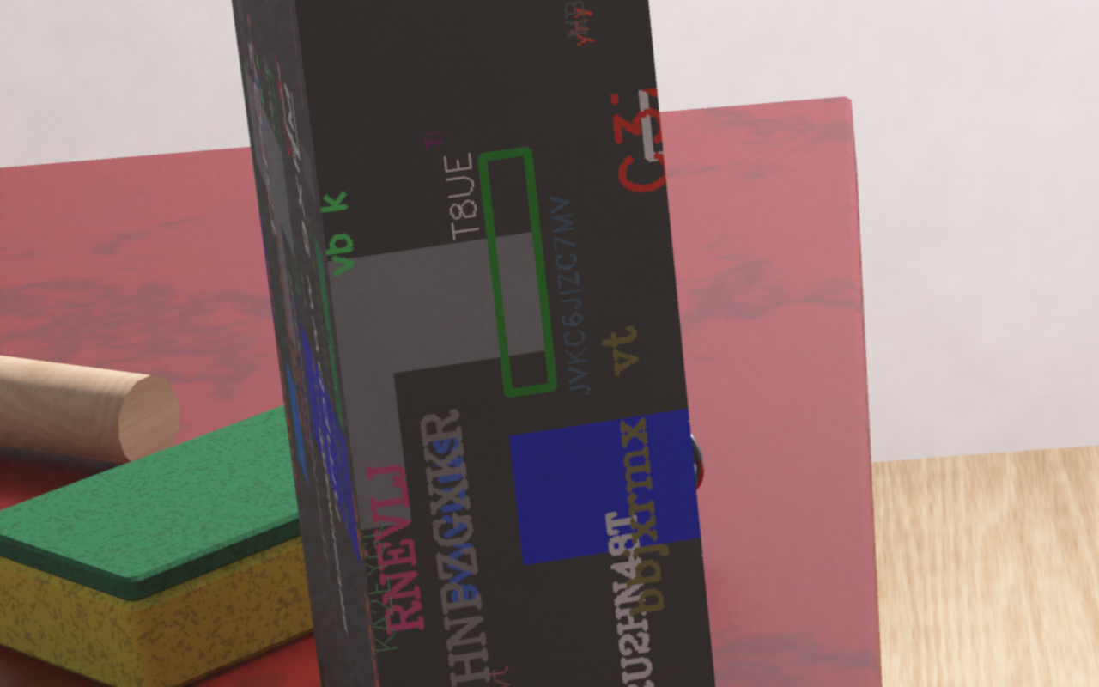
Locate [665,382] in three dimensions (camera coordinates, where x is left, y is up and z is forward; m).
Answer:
(-0.020, -0.007, 0.691)

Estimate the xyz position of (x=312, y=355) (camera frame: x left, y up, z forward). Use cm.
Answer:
(4.4, -0.2, 74.4)

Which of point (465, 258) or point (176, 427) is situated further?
point (176, 427)

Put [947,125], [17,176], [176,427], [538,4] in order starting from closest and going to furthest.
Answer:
[538,4] < [176,427] < [17,176] < [947,125]

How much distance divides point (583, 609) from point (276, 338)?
0.168 meters

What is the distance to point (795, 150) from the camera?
1300 mm

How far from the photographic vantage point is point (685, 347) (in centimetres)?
111.6

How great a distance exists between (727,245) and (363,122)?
0.544 meters

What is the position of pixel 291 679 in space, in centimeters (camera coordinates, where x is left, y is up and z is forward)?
(5.9, -7.7, 91.3)

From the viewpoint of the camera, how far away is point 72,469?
42.13 inches

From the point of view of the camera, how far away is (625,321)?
68.6 centimetres

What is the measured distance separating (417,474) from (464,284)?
0.114 ft

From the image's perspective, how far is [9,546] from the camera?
0.932m

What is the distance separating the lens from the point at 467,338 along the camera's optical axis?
0.683 meters

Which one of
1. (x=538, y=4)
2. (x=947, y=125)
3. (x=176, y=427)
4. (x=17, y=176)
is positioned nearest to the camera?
(x=538, y=4)

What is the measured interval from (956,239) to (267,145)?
2518mm

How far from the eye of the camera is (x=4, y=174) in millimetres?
1376

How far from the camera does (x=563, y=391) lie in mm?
688

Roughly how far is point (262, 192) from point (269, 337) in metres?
0.343

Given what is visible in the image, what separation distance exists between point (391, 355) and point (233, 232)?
0.601 meters

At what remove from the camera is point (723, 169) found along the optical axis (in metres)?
1.287

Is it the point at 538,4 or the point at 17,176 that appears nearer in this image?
the point at 538,4
